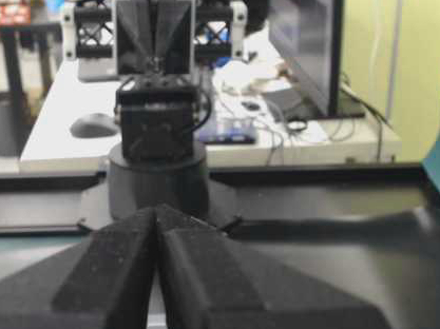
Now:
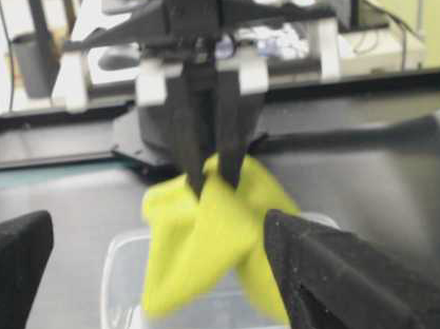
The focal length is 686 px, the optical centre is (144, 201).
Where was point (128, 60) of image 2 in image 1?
[102, 129]
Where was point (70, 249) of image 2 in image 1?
out of view
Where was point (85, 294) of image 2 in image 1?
out of view
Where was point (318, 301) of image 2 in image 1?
on the gripper
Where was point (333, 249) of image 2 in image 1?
on the gripper
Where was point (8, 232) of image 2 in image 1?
on the gripper
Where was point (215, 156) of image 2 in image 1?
moved
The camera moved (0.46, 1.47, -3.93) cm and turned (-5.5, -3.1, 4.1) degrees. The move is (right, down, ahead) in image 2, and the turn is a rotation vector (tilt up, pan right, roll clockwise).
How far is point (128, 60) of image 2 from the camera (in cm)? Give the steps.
Match in image 1: (102, 129)
Lens distortion: small
Without the rotation = (102, 129) rotated by (5.5, 3.1, -4.1) degrees = (131, 64)
Parallax in y = 64 - 60 = 4 px, too small to triangulate
Depth ≈ 105.5 cm
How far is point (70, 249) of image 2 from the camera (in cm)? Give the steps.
Match in image 1: out of view, so can't triangulate
Depth ≈ 62.7 cm
